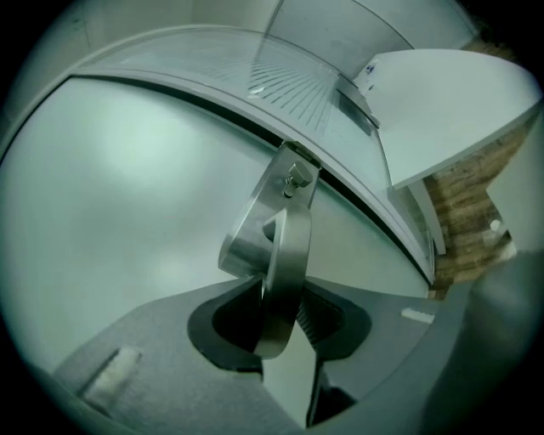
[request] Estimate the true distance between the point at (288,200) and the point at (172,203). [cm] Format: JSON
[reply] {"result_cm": 12.2}
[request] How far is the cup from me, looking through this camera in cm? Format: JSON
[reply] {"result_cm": null}
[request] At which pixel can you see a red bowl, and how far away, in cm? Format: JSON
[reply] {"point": null, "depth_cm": null}
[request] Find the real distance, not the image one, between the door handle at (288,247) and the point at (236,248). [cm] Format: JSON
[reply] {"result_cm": 5.5}
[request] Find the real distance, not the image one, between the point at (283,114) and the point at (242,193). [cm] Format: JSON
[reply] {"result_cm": 14.3}
